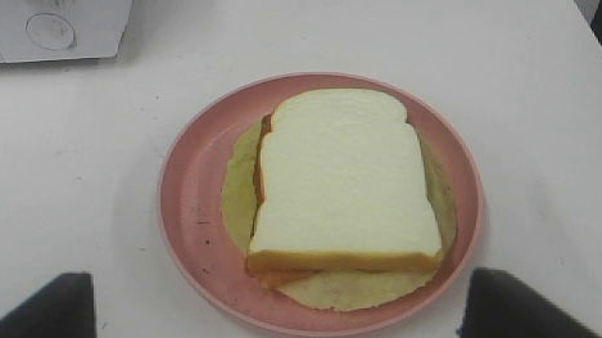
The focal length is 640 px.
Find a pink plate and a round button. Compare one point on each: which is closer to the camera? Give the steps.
Pink plate: at (208, 258), depth ≈ 41.1 cm
Round button: at (49, 30), depth ≈ 50.3 cm
Comparison: 41.1 < 50.3
Answer: pink plate
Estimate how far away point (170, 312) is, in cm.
39.1
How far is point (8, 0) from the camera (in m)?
0.481
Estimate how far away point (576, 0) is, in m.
0.589
